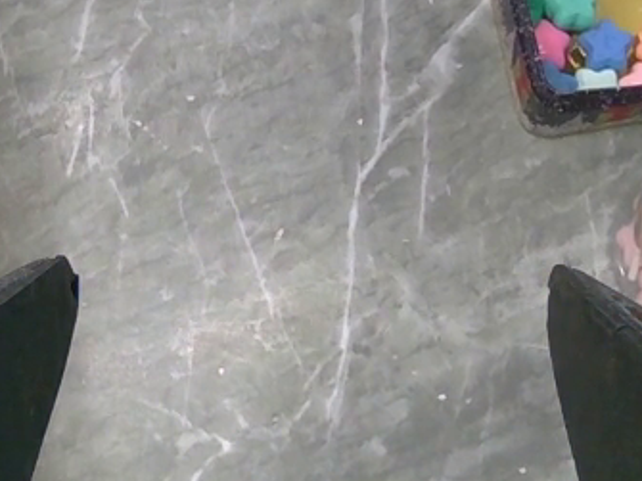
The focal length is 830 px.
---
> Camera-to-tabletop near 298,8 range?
15.1 in
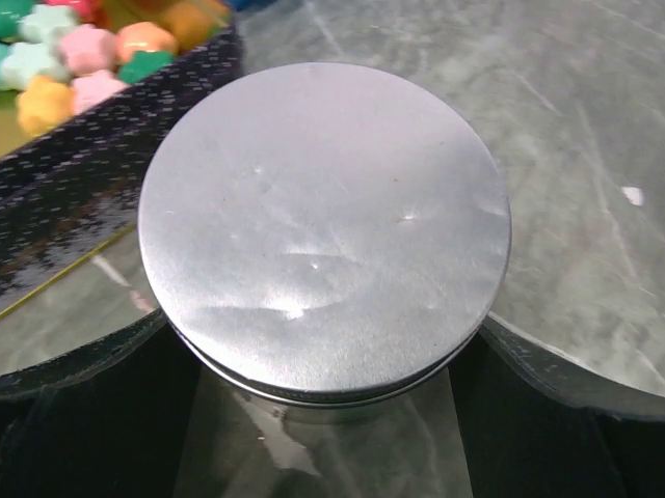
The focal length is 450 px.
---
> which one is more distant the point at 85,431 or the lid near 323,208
The lid near 323,208
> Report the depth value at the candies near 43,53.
7.2 in
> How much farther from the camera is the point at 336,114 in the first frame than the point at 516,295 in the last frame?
8.2 in
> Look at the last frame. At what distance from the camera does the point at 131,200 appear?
6.3 in
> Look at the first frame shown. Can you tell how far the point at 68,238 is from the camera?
14.8 in
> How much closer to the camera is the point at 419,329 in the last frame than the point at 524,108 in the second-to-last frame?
10.4 in
